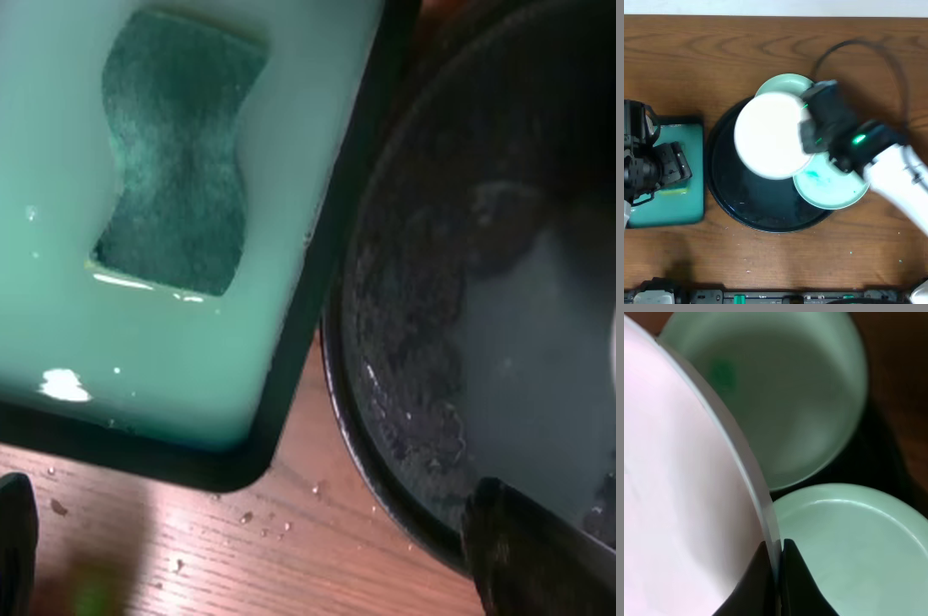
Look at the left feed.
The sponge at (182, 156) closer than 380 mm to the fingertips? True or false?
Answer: True.
